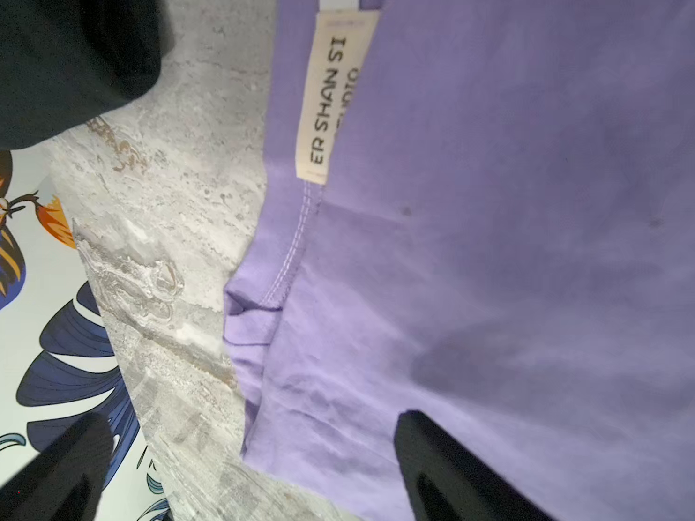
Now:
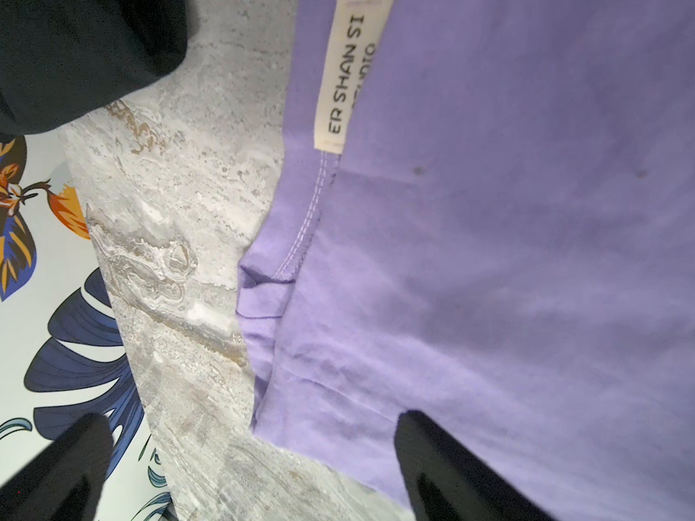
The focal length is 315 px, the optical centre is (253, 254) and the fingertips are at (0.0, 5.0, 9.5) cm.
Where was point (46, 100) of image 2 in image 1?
[21, 119]
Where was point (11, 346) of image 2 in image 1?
[0, 361]
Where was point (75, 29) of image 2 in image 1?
[39, 53]
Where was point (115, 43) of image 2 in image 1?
[80, 66]
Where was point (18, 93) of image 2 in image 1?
out of view
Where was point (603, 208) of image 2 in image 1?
[612, 258]
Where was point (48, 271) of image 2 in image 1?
[39, 284]
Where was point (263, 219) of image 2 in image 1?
[247, 244]
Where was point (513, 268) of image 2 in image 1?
[510, 313]
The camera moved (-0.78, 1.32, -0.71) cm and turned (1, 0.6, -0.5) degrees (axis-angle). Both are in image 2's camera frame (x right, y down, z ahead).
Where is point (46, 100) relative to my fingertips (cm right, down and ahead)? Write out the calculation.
In image 1: (21, 119)
Lens distortion: small
Without the rotation = (21, 119) rotated by (-1, -0.6, 0.5) degrees = (19, 122)
Shift in x = 19 − 46 = -27 px
Pixels from centre = 19 − 253 = -234 px
Depth = (focal length × move right − pixels from centre × move ahead) ÷ shift = (315 × (-0.78) − (-234) × (-0.71)) ÷ (-27) = (-245.7 − 166.14) ÷ (-27) = -411.84 ÷ (-27) = 15.3 cm
Right of the camera ≈ -10.1 cm
Down from the camera ≈ -7.0 cm
Offset = (right, down, depth) − fingertips = (-10.1, -7.0, 15.3) − (0.0, 5.0, 9.5) = (-10.1, -12.0, 5.8) cm
Between the fingers? no
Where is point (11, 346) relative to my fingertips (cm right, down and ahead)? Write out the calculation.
In image 1: (0, 361)
Lens distortion: small
Without the rotation = (0, 361) rotated by (-1, -0.6, 0.5) degrees = (-8, 366)
Shift in y = 366 − 346 = 20 px
Pixels from centre = 366 − 254 = 112 px
Depth = (focal length × move down − pixels from centre × move ahead) ÷ shift = (315 × 1.32 − 112 × (-0.71)) ÷ 20 = (415.8 − (-79.52)) ÷ 20 = 495.32 ÷ 20 = 24.8 cm
Right of the camera ≈ -19.1 cm
Down from the camera ≈ 6.8 cm
Offset = (right, down, depth) − fingertips = (-19.1, 6.8, 24.8) − (0.0, 5.0, 9.5) = (-19.1, 1.8, 15.3) cm
Between the fingers? no
